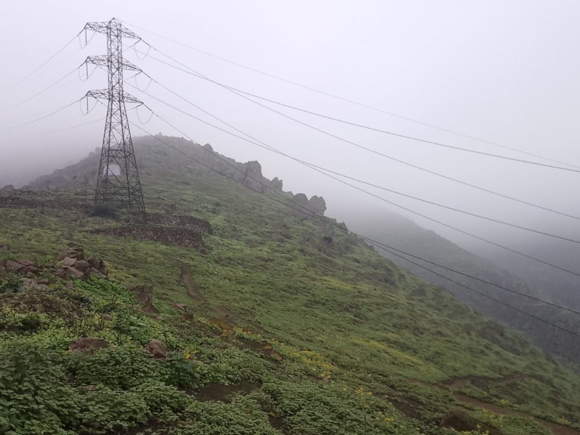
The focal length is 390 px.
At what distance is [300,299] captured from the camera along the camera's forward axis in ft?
130

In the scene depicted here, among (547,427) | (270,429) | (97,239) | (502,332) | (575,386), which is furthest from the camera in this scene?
(502,332)

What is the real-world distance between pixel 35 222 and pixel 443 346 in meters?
45.3

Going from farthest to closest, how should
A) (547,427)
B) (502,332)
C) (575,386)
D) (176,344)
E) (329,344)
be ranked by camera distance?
(502,332)
(575,386)
(329,344)
(547,427)
(176,344)

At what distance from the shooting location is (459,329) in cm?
5655

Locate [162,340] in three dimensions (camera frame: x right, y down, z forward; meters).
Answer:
(-4.92, 4.75, 14.50)

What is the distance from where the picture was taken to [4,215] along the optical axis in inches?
1526

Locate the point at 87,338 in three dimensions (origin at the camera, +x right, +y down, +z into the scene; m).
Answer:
(-6.40, 3.85, 11.67)

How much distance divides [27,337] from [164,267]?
23.9 m

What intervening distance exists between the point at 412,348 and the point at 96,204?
40.5 m

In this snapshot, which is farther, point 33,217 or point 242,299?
point 33,217

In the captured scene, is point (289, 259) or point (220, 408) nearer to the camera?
point (220, 408)

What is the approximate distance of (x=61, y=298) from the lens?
50.4ft

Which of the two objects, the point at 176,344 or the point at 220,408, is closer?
the point at 220,408

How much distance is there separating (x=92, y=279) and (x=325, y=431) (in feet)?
50.4

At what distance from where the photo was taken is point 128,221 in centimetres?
4645

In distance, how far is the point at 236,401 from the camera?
11408 mm

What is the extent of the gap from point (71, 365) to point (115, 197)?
160ft

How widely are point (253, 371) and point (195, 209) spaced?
59.0 metres

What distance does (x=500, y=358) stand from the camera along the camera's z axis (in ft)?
162

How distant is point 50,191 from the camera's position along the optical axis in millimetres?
57343

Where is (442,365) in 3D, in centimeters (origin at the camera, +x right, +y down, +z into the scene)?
(1316, 1285, 3468)

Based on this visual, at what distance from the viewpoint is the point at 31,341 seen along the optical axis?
10712 millimetres
